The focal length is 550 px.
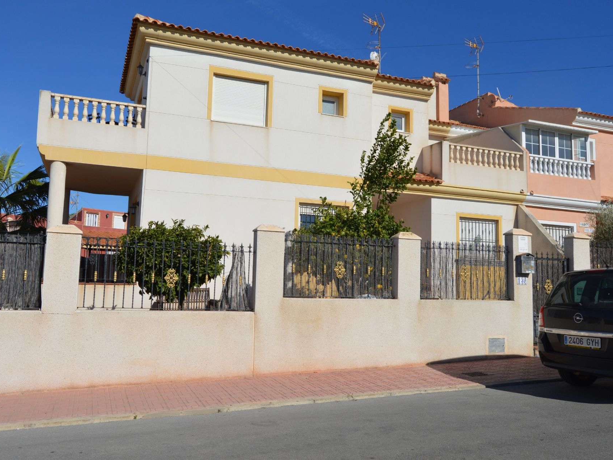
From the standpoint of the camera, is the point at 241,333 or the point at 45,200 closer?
the point at 241,333

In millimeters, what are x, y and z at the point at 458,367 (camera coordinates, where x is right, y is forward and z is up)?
(2785, 10245, -2532)

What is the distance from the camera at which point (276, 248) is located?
9.44 metres

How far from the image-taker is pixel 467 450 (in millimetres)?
5246

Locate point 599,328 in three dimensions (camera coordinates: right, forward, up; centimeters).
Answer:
(384, 734, -129)

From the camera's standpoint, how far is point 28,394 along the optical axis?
25.6ft

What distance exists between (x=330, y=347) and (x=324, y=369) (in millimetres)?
386

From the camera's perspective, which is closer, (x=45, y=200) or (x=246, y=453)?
(x=246, y=453)

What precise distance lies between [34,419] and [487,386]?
21.1 feet

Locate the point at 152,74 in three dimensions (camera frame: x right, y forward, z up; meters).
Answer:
(-3.79, 13.56, 3.83)

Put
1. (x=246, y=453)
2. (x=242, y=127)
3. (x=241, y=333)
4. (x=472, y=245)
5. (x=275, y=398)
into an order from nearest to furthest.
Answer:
(x=246, y=453) → (x=275, y=398) → (x=241, y=333) → (x=472, y=245) → (x=242, y=127)

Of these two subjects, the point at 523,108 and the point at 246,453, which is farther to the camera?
the point at 523,108

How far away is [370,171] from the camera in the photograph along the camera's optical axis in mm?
12985

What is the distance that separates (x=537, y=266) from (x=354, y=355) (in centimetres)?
498

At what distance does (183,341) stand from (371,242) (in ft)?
12.8

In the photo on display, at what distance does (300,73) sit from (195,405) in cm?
1031

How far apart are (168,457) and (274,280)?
4.54m

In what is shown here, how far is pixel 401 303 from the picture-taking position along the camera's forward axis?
1030 cm

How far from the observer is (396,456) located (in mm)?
5041

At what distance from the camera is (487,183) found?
1678 centimetres

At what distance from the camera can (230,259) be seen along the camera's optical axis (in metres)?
10.3

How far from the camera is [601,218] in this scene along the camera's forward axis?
1772 centimetres

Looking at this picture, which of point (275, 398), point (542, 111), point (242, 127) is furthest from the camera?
point (542, 111)
